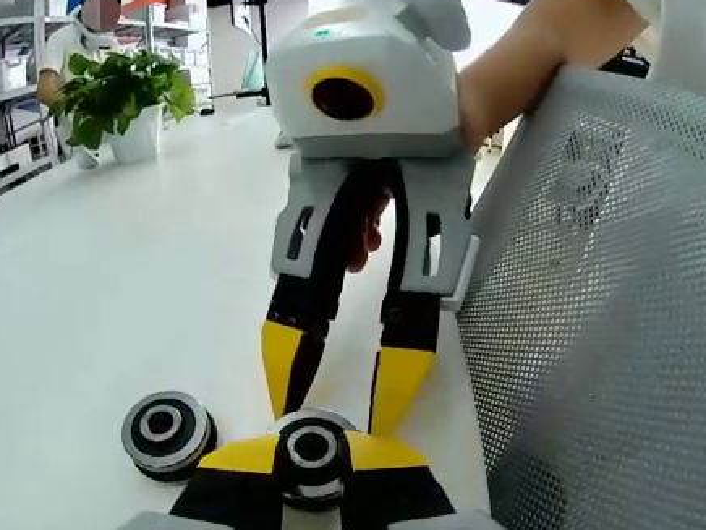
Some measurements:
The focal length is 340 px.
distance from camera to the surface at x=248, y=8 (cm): 167.6
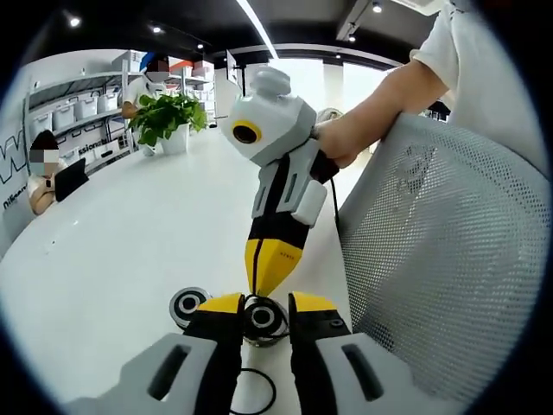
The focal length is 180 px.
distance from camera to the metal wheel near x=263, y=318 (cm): 12.9
